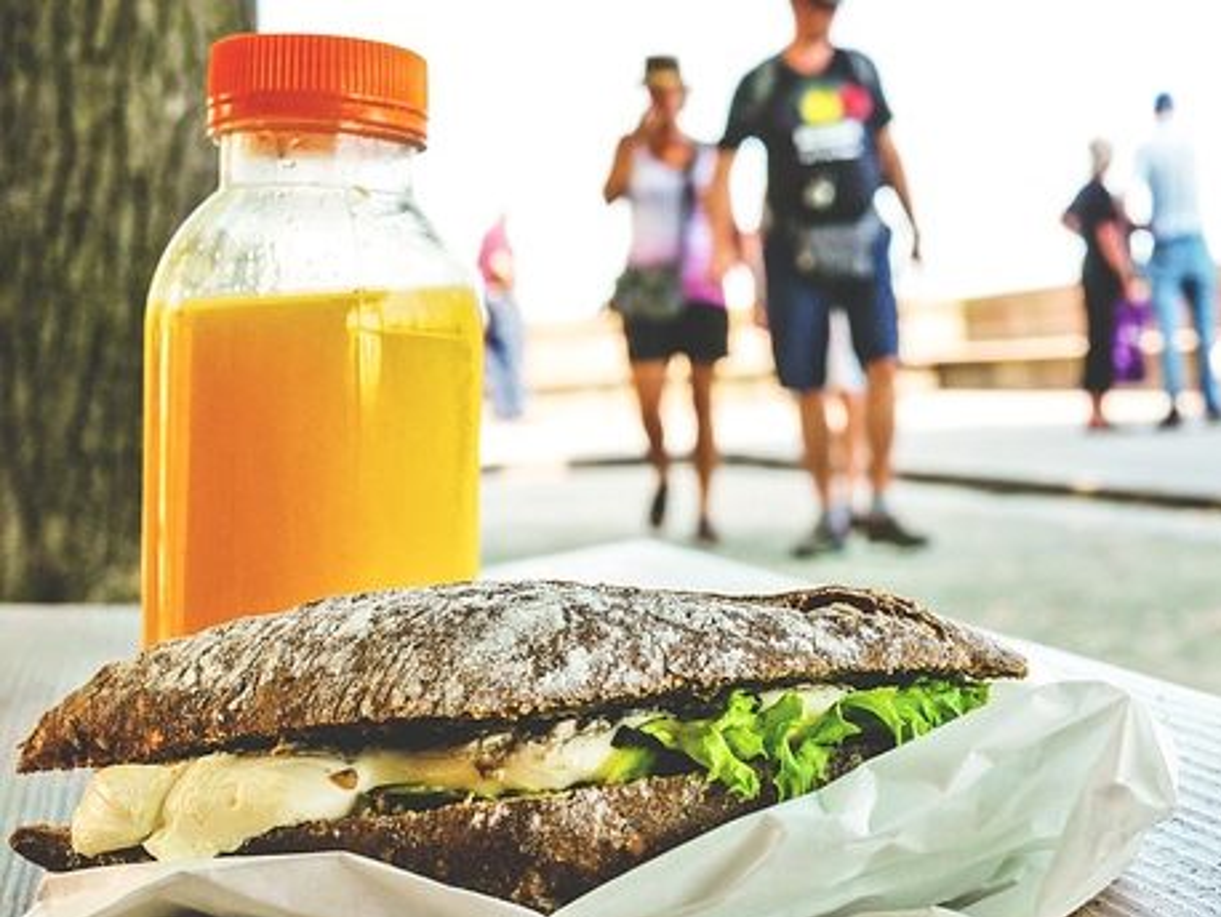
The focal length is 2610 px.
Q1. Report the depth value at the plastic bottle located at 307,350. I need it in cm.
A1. 60.6 cm.

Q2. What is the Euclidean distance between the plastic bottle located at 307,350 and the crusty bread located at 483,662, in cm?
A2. 15.2 cm.

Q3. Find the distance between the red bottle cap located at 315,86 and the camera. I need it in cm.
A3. 57.0 cm.

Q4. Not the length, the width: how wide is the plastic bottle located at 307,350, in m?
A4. 0.077 m.

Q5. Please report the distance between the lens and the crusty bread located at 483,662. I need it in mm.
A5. 482 mm.

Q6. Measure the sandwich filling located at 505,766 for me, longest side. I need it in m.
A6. 0.174 m.

